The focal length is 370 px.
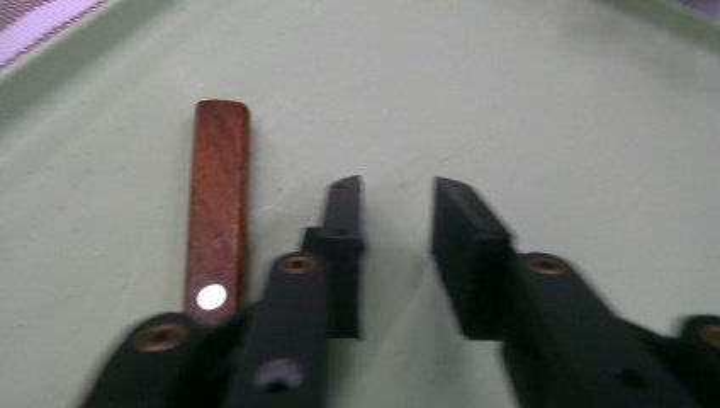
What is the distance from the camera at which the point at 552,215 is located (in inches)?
5.08

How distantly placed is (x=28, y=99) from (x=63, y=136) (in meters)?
0.014

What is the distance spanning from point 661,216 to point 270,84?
153 mm

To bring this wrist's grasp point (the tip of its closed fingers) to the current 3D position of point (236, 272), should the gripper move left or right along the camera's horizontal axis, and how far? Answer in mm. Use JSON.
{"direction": "left", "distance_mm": 42}

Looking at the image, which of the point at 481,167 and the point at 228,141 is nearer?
the point at 228,141

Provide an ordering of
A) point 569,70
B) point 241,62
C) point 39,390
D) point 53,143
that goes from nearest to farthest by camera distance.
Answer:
point 39,390
point 53,143
point 241,62
point 569,70

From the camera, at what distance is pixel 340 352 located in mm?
97

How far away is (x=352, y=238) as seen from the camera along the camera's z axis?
0.254 feet

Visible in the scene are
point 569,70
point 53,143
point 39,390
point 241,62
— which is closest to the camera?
point 39,390

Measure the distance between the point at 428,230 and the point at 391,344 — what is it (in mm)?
37

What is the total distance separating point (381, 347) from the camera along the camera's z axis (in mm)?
99

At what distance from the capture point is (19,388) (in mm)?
82

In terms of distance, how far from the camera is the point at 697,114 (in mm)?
167

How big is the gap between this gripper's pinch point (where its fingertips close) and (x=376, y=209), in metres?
0.008

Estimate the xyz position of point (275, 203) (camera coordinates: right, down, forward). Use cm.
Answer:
(-2.6, 0.0, 11.3)

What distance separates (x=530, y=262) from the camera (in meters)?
0.063

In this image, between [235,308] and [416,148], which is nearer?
[235,308]

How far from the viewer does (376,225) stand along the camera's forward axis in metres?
0.116

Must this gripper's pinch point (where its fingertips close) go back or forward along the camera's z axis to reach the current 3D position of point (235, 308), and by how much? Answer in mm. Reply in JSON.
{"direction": "back", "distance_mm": 26}

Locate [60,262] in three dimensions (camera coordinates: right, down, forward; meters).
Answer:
(-0.078, 0.015, 0.095)

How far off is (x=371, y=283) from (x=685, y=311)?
0.344ft

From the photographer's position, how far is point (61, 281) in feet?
0.306

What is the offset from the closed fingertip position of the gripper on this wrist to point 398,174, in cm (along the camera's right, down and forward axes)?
(0.3, -1.2, 1.5)

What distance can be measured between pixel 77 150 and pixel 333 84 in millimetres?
86

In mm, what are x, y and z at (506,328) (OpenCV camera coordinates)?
(25, 22, 64)

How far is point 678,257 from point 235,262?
0.490 feet

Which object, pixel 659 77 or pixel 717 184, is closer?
pixel 717 184
